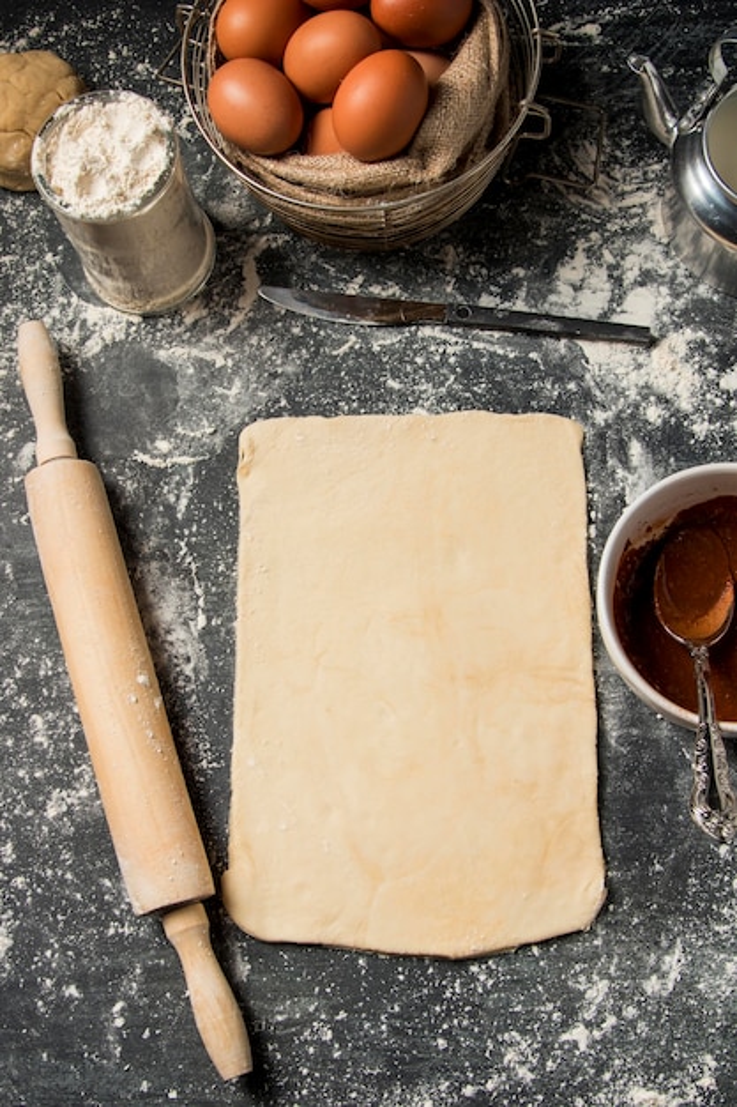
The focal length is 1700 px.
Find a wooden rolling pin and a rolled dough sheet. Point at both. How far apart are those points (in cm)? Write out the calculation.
Wooden rolling pin: pixel (124, 702), depth ≈ 85.5 cm
Rolled dough sheet: pixel (414, 683), depth ≈ 87.7 cm
Offset across the image ≈ 14.6 cm
Depth offset = 87.7 − 85.5 = 2.2 cm
Distance = √(offset across the image² + depth offset²) = √(14.6² + 2.2²) = 14.8 cm
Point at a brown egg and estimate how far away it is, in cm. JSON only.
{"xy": [380, 105], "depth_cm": 83.2}
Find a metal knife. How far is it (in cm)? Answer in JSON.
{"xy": [446, 317], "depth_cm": 92.8}
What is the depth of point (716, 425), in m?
0.919
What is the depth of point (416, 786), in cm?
86.7
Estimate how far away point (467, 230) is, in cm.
95.4
